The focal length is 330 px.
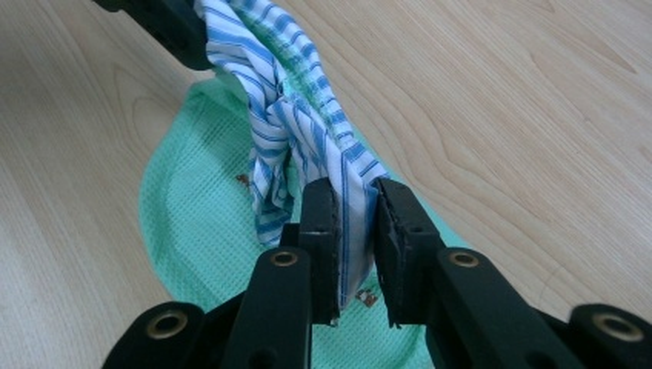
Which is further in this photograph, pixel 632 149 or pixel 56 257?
pixel 632 149

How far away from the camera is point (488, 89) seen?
217 mm

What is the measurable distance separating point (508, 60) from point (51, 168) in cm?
28.8

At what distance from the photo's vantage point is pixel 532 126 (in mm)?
209

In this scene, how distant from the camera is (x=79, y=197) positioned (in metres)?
0.174

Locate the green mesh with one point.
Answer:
(200,214)

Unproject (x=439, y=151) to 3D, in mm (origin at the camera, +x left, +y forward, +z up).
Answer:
(-68, 198, 20)

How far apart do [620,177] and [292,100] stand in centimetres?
21.2

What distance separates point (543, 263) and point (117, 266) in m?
0.218

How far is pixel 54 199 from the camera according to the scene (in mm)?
172

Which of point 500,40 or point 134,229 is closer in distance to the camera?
point 134,229

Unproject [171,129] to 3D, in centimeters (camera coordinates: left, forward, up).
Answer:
(8.6, 18.7, 3.1)

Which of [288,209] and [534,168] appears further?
[534,168]

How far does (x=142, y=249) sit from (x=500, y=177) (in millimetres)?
199

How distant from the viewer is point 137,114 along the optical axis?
0.194 metres

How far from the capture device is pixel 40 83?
0.647 ft

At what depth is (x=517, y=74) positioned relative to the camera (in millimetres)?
224

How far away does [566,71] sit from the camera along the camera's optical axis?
8.94 inches
